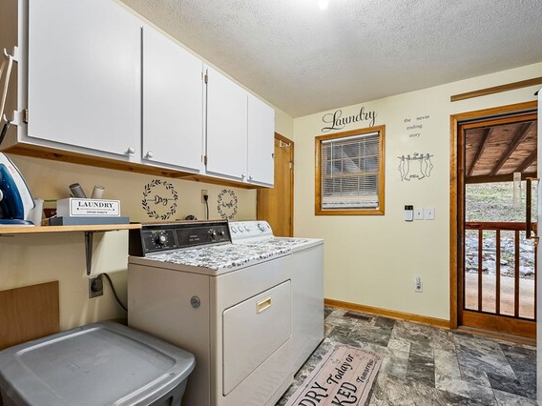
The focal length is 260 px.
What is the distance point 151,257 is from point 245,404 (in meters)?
0.86

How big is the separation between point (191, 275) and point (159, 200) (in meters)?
0.88

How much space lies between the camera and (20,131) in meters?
0.97

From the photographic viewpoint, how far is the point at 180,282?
3.94ft

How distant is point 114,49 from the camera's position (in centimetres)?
124

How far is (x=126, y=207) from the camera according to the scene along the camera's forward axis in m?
1.65

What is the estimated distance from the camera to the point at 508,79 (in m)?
2.44

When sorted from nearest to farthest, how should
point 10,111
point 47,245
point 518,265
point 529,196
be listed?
point 10,111, point 47,245, point 529,196, point 518,265

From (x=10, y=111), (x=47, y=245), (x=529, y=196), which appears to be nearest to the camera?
(x=10, y=111)

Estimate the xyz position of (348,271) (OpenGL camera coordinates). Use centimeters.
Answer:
(96, -84, -324)

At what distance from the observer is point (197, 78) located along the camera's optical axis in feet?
5.45

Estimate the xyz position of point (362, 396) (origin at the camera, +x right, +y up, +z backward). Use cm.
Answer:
(58, -125, -169)

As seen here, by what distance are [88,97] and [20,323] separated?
107 centimetres

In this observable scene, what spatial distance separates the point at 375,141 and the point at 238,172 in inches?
75.3

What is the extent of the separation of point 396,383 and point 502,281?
188 centimetres

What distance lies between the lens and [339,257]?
3312mm

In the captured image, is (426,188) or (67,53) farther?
(426,188)

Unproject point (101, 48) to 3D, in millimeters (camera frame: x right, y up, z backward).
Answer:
(-773, 707, -1194)

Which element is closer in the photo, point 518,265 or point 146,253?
point 146,253

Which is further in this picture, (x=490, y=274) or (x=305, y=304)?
(x=490, y=274)

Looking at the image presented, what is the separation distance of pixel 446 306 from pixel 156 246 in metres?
2.85

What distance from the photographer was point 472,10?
66.7 inches

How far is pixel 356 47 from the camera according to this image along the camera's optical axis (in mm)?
2079
